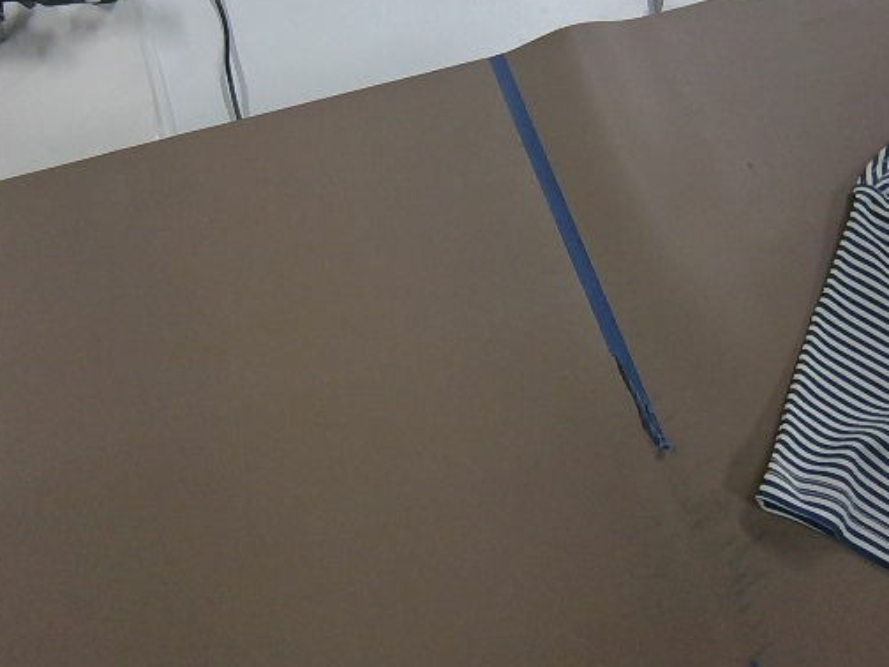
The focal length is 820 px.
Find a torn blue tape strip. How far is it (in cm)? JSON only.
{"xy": [598, 300], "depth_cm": 45.6}
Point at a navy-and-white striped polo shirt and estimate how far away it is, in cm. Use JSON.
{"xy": [888, 452], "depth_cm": 43.0}
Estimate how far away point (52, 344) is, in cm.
43.1
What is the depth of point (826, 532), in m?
0.419
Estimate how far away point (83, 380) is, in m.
0.426
